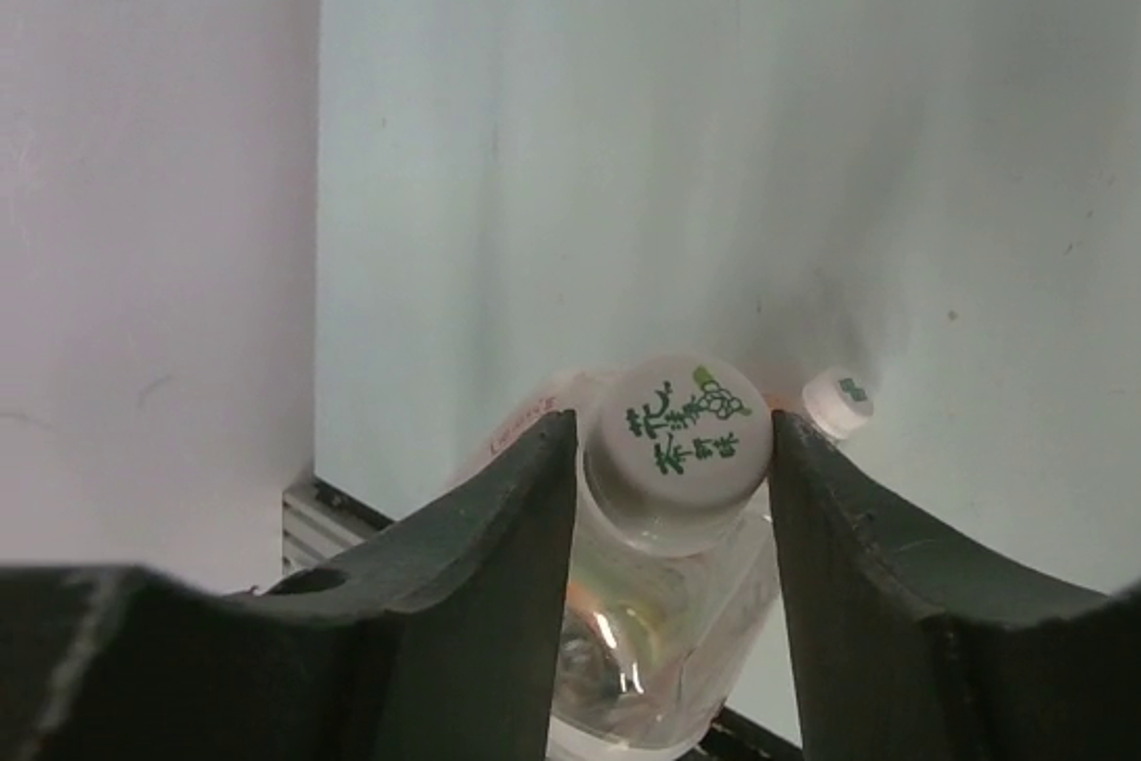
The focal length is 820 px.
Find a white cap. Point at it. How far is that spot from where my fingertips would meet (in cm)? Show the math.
Where the fingertips would meet: at (671, 430), depth: about 14.9 cm
White cap: at (839, 404), depth: about 36.6 cm
Forward = object depth - fingertip depth = 36.6 - 14.9 = 21.7 cm
Right of the fingertips: about 7.3 cm
Down from the fingertips: about 1.3 cm
Distance = sqrt(forward^2 + right^2 + down^2) = sqrt(21.7^2 + 7.3^2 + 1.3^2) = 22.9 cm
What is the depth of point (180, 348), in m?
0.708
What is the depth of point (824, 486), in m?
0.105
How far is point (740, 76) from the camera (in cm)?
43.4
